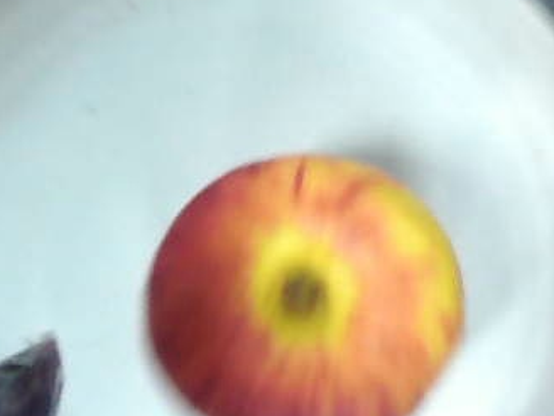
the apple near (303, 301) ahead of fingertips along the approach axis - 16 mm
